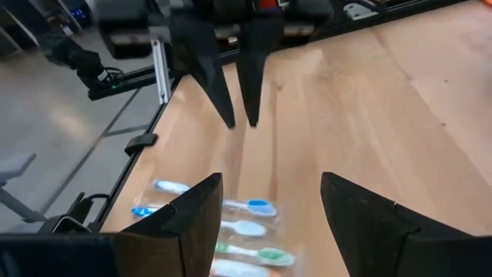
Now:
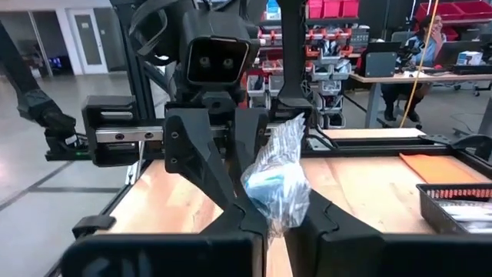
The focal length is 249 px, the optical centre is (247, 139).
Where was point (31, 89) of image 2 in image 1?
[47, 31]
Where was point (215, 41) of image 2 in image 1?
moved
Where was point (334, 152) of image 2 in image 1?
[383, 17]
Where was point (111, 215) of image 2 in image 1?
[153, 132]
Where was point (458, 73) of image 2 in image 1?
out of view
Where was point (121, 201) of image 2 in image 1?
[160, 118]
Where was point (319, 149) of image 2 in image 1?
[361, 17]
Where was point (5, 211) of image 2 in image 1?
[94, 155]
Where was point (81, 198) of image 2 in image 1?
hidden
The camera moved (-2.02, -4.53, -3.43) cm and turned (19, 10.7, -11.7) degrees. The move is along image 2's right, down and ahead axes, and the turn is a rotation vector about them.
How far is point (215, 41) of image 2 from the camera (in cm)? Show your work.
Same point in image 1: it moved, so can't triangulate
Depth ≈ 17.6 cm
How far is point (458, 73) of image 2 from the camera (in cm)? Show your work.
Same point in image 1: out of view, so can't triangulate
Depth ≈ 201.2 cm
